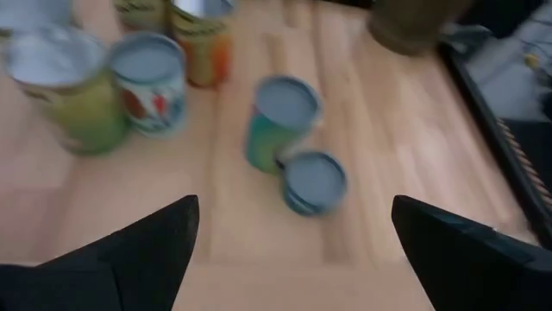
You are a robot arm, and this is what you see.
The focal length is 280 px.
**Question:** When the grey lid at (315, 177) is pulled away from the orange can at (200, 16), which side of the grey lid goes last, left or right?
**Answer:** left

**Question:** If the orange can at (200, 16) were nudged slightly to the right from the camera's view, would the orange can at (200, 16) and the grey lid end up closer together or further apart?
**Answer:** closer together

